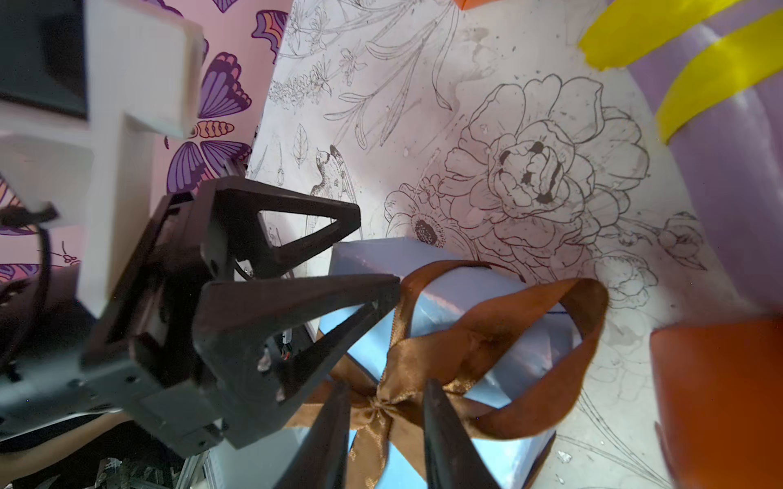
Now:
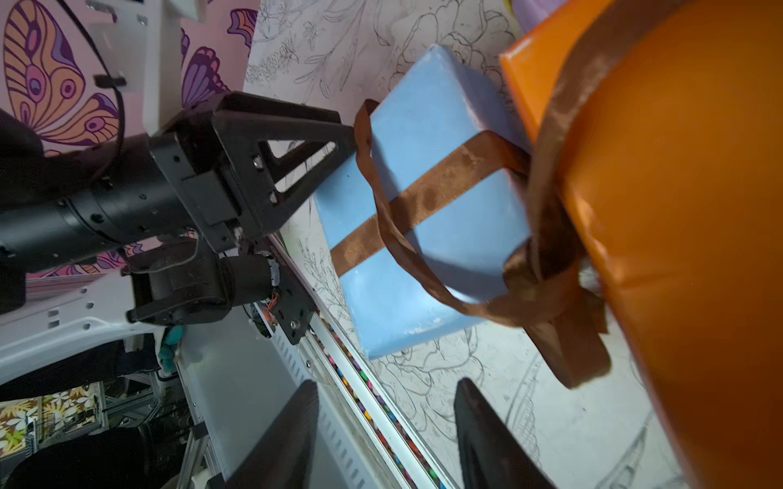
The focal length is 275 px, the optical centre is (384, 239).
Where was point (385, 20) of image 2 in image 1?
[449, 76]
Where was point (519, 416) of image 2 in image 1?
out of view
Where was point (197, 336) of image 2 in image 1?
hidden
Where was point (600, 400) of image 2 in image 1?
out of view
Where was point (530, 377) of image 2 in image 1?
out of view
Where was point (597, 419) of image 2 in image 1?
out of view
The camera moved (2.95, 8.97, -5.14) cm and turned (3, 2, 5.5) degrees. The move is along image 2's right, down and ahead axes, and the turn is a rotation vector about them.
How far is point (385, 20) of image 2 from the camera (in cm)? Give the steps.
Same point in image 1: (449, 76)
Lens distortion: small, but non-square pixels can throw off triangulation
Depth ~ 26.3 cm
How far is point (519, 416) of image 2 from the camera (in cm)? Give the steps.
Same point in image 1: out of view, so can't triangulate
Depth ~ 19.8 cm
